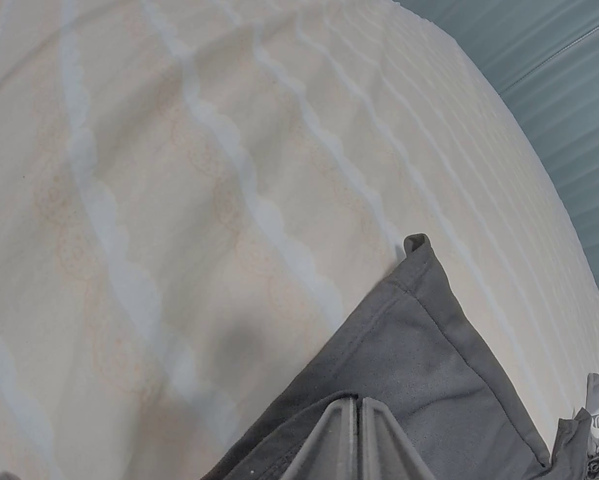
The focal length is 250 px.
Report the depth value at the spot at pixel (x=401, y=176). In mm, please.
212 millimetres
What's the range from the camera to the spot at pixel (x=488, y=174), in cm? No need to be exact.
33 centimetres
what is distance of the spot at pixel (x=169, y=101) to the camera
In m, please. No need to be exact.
0.15 metres
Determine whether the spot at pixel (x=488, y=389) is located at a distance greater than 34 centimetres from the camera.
Nope
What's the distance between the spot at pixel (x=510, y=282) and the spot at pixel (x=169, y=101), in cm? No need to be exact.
37 centimetres
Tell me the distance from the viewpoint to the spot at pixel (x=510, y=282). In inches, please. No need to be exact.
9 inches
